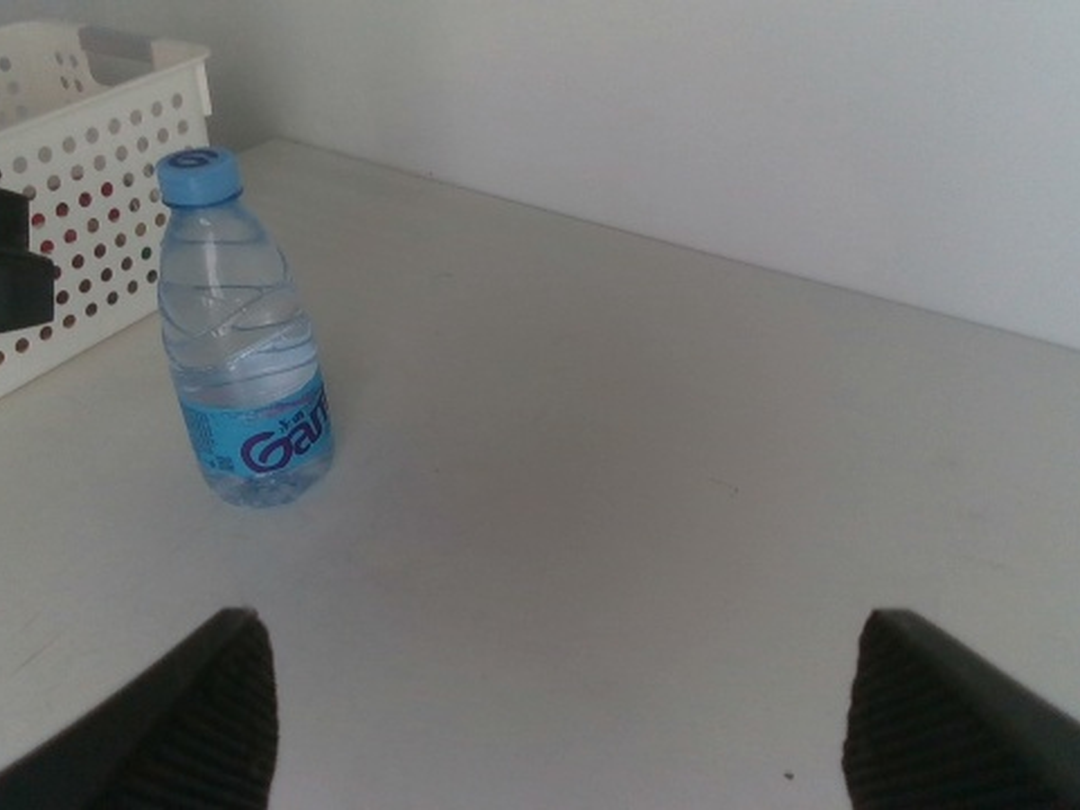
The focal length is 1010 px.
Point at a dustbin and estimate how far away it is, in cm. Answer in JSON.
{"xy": [39, 156], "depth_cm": 53.3}
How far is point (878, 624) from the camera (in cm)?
11.1
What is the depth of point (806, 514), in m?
0.466
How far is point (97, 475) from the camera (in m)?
0.515
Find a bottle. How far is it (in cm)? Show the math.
Location: (241, 338)
Endpoints: (196, 151), (277, 502)
Apparent size = √((277 − 196)² + (502 − 151)²) = 360 px
True size ≈ 16.5 cm
Distance = focal length × true size / apparent size = 1010 × 16.5 / 360 = 46.3 cm
